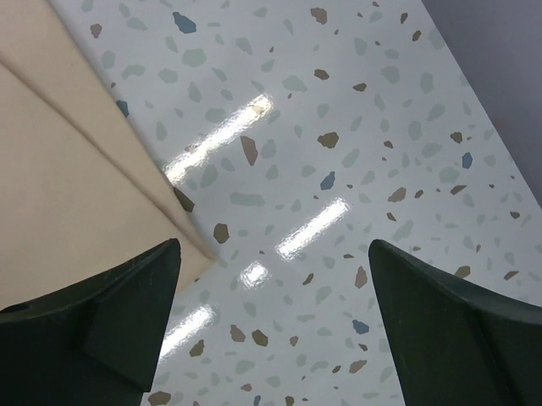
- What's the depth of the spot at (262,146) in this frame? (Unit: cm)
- 29.9cm
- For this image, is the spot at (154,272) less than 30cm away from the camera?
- yes
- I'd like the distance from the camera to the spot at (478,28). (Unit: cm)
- 30.4cm
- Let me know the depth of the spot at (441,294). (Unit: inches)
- 3.4in
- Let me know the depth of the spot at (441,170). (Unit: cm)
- 32.9cm
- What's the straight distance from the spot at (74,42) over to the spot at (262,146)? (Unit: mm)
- 173mm
